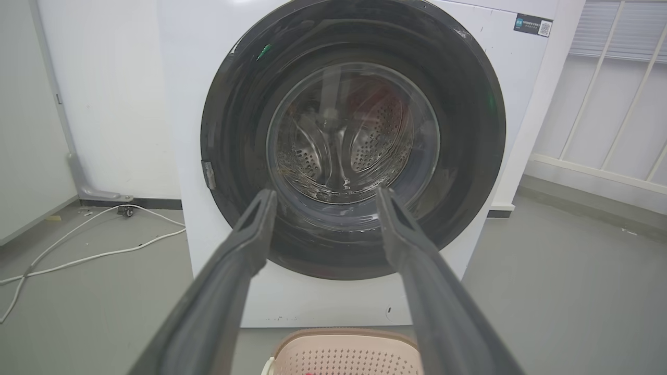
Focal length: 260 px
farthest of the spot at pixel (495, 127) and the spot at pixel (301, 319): The spot at pixel (301, 319).
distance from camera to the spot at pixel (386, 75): 41.0 cm.
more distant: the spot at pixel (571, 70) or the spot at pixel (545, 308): The spot at pixel (571, 70).
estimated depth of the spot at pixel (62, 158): 95.4 cm.
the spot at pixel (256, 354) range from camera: 59.3 cm.
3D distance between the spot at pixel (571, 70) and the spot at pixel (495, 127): 174.1 cm.
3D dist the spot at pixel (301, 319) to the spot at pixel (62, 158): 110.5 cm.
